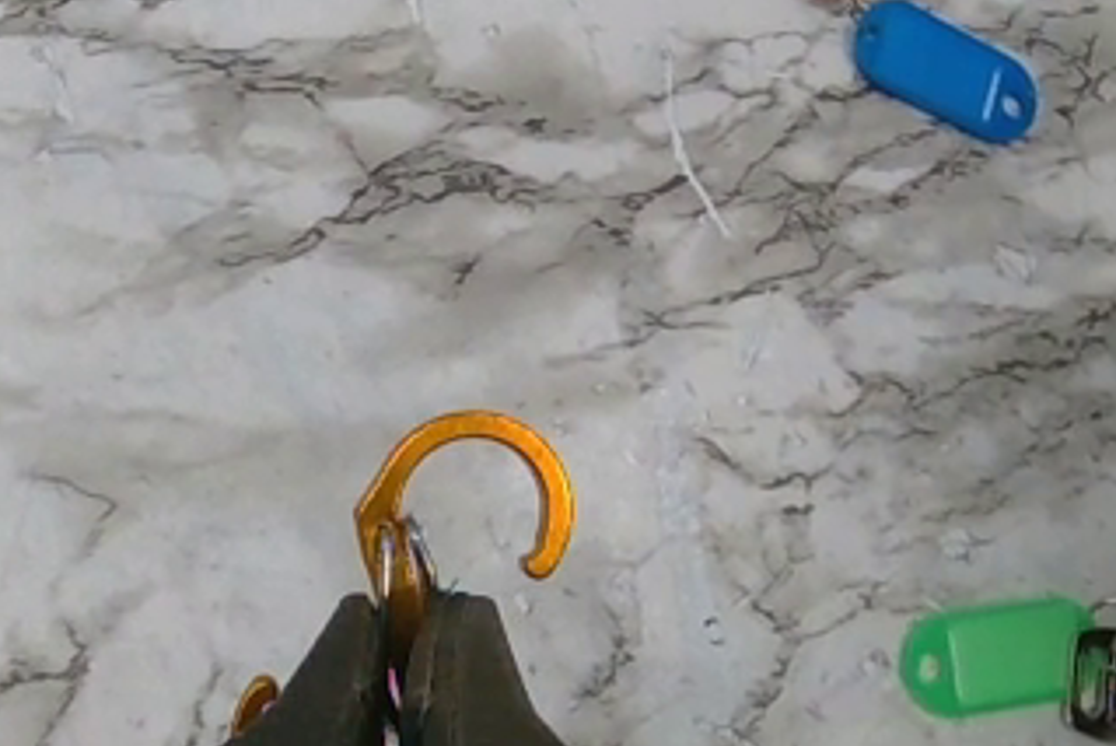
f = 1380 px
- To drag the blue-tagged key @ column 935, row 68 toward the centre of the photo, which way should it be pulled, right or left?
A: left B: right
- A: left
- Would the blue-tagged key @ column 935, row 68 sit on the right once the photo is rotated through 180 degrees?
A: no B: yes
- A: no
- Which of the blue-tagged key @ column 935, row 68 or the green plastic tag @ column 974, row 663 survives longer if the picture is cropped downward from its top?
A: the blue-tagged key B: the green plastic tag
- B: the green plastic tag
